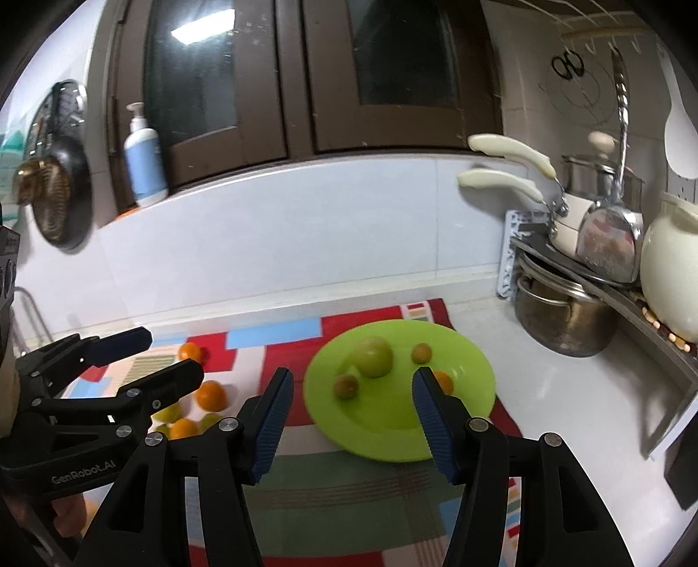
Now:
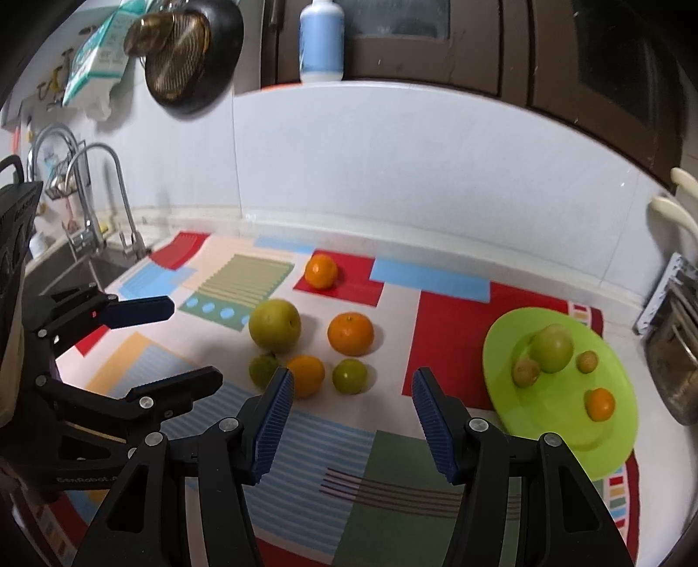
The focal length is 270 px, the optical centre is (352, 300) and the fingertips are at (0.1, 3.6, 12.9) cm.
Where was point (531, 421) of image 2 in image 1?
[357, 428]
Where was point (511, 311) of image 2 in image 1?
[337, 336]
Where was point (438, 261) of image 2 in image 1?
[276, 317]
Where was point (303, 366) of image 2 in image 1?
[182, 427]
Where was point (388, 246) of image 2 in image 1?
[235, 318]
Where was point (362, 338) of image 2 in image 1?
[216, 398]
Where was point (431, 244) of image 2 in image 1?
[265, 305]
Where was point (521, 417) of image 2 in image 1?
[347, 426]
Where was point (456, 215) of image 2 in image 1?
[275, 276]
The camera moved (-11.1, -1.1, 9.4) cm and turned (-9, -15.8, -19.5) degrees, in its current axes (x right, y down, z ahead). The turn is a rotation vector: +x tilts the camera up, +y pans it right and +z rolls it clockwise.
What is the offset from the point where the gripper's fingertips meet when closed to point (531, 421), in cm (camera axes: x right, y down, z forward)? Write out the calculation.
Same point in image 1: (357, 428)
Lens distortion: too large to triangulate
Depth by eye: about 17.7 cm
Right of the camera: about 15.3 cm
Down from the camera: about 10.4 cm
Offset = (right, down, depth) - fingertips = (15.3, 10.4, 17.7) - (0.1, 3.6, 12.9) = (15.2, 6.8, 4.8) cm
Would the fingertips close on that exact spot? no
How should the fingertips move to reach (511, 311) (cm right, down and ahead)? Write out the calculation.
Same point in image 1: (337, 336)
Lens distortion: too large to triangulate
Depth by eye: about 29.2 cm
Right of the camera: about 19.6 cm
Down from the camera: about 1.3 cm
Offset = (right, down, depth) - fingertips = (19.6, 1.3, 29.2) - (0.1, 3.6, 12.9) = (19.5, -2.3, 16.3) cm
Would the fingertips close on that exact spot? no
